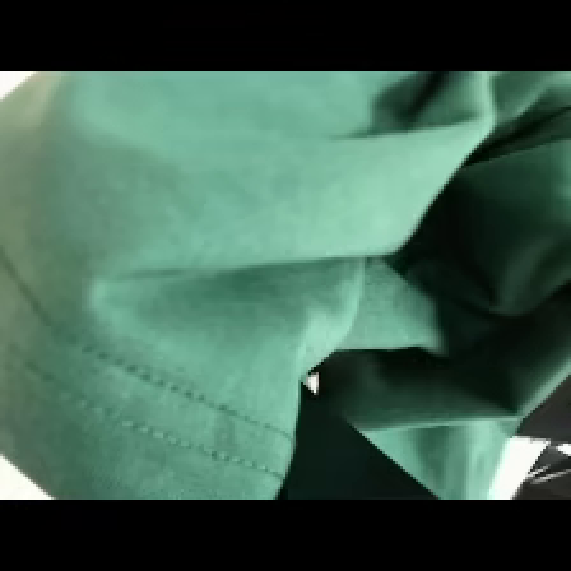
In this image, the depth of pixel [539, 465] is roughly 65 cm.
